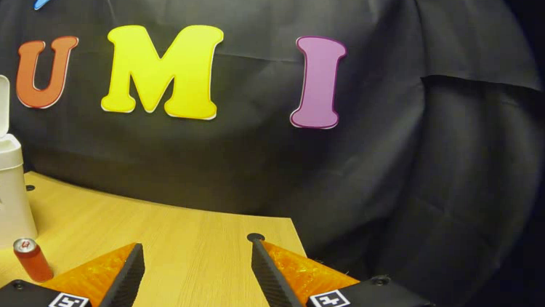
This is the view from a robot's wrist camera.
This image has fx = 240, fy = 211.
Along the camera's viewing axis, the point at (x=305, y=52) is 0.637 m out.
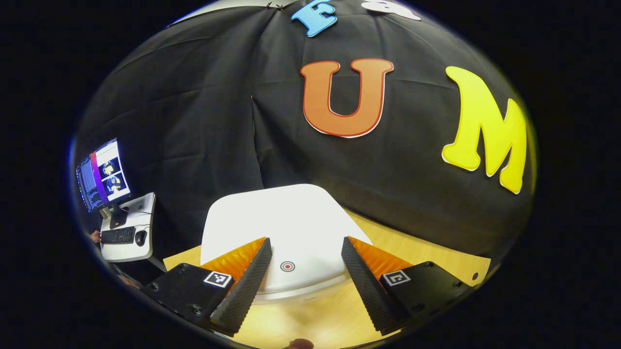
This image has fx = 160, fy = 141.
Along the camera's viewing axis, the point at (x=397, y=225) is 0.439 m out.
